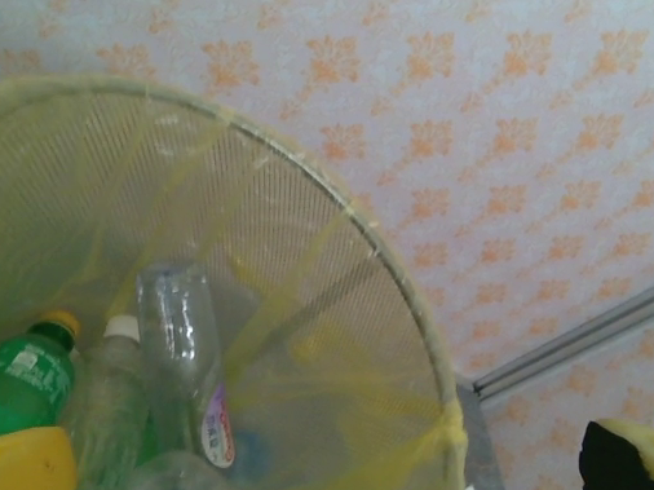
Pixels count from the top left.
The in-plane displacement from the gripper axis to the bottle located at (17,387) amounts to 0.182 meters left and 0.122 meters down.
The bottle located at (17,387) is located 0.271 meters from the end effector's fingertips.
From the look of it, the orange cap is 0.365 meters from the camera.
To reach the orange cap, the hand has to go left.
